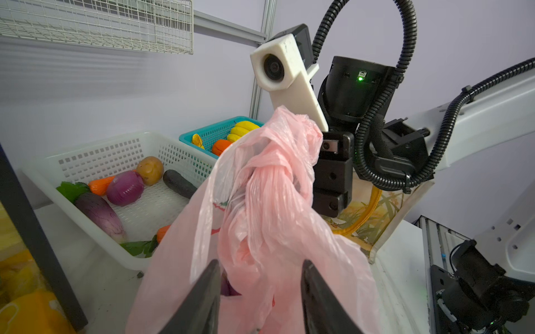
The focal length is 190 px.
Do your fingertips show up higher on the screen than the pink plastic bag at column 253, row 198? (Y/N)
N
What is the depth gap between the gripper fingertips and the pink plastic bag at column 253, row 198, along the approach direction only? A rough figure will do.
29 mm
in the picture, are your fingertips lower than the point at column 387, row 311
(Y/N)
N
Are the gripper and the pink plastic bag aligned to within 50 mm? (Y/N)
Y
